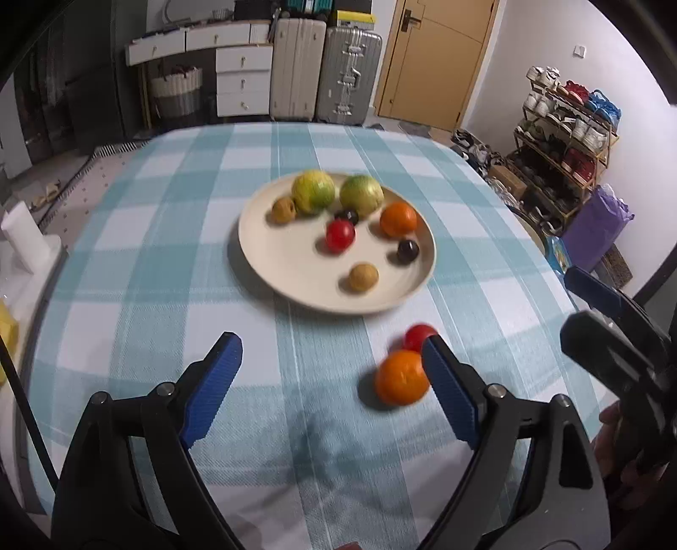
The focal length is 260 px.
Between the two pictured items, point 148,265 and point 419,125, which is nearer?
point 148,265

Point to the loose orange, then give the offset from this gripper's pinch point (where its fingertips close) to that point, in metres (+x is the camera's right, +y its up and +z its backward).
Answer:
[401, 383], offset (0.046, -0.043, -0.023)

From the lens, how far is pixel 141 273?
20.8 cm

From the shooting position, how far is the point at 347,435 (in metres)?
0.154

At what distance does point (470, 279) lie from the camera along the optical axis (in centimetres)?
26.9

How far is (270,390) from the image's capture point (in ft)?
0.552

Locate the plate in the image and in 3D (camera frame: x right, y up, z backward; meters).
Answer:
(288, 271), at (-0.039, -0.006, -0.235)

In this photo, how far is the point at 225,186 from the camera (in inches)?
12.27

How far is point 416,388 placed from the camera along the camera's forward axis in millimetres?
153

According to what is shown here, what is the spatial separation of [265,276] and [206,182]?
0.668 feet

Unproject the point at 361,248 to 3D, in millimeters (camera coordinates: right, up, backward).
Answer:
(30, 17, -268)

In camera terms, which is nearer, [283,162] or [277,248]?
[277,248]

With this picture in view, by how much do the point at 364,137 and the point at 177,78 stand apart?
4.644 feet

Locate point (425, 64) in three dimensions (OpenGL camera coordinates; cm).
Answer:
(79.0, 168.7, -159.5)

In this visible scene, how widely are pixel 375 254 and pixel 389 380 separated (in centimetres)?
13.8

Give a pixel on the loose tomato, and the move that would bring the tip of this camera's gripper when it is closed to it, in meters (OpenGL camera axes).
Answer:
(417, 334), offset (0.066, -0.019, -0.057)

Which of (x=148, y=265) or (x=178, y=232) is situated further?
(x=178, y=232)

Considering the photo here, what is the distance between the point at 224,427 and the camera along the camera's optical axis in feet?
0.471

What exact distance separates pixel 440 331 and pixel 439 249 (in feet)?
0.363

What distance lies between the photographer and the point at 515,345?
218mm
